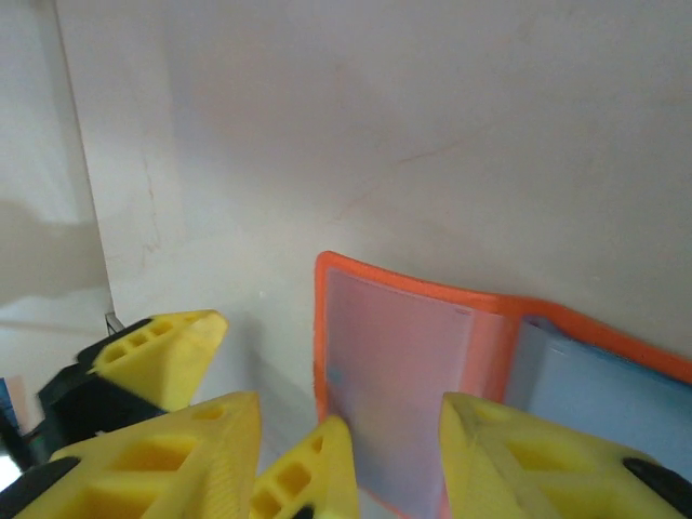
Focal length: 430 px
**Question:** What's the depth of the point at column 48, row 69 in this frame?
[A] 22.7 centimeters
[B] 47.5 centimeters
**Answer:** [B]

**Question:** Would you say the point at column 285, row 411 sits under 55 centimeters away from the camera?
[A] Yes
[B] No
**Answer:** [A]

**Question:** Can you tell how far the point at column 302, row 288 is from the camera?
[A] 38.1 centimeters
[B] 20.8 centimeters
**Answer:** [B]

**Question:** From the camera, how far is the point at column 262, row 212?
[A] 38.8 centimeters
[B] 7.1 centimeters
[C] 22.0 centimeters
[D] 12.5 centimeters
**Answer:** [C]

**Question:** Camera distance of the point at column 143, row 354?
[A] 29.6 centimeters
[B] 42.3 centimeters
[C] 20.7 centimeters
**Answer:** [C]

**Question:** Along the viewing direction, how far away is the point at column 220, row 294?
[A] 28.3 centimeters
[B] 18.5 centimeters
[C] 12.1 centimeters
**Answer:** [A]

